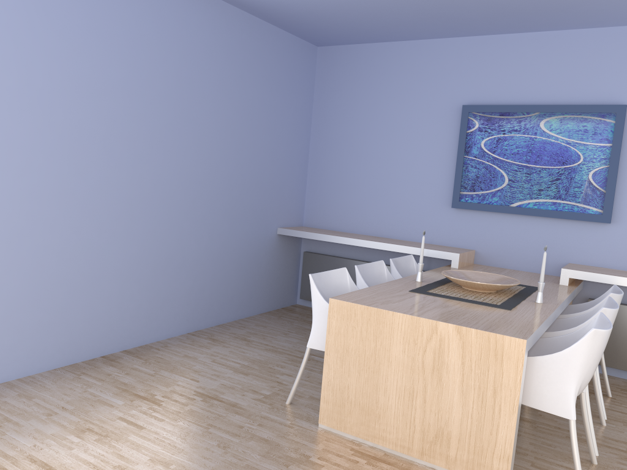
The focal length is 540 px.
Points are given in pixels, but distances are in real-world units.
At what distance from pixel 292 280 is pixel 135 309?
6.70 ft

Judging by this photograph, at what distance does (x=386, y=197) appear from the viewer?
523 centimetres

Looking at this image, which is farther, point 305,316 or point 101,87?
point 305,316

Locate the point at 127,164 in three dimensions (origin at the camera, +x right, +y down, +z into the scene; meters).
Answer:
(-1.28, -0.48, 3.75)

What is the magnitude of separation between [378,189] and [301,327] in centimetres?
152

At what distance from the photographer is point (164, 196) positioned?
4.07m

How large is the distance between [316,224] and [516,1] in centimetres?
278

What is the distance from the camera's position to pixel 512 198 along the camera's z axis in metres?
4.55

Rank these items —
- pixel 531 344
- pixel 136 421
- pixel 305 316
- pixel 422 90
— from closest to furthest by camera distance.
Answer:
1. pixel 531 344
2. pixel 136 421
3. pixel 422 90
4. pixel 305 316

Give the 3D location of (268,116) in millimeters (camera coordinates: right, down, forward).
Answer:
(-416, -1095, 5017)

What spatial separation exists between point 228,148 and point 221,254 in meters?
0.91

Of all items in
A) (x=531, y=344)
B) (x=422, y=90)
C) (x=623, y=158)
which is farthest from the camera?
(x=422, y=90)

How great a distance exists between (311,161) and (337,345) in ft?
10.2

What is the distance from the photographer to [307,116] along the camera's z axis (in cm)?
556

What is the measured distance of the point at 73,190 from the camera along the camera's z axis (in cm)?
342

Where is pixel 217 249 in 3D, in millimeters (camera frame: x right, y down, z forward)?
(-821, 123, 4650)

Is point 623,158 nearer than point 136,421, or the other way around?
point 136,421

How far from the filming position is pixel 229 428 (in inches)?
113

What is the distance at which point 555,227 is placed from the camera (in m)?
4.45

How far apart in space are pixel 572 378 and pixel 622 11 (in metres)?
2.82

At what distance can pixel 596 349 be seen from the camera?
7.99 feet

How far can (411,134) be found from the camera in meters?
5.07

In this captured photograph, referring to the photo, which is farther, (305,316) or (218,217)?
(305,316)
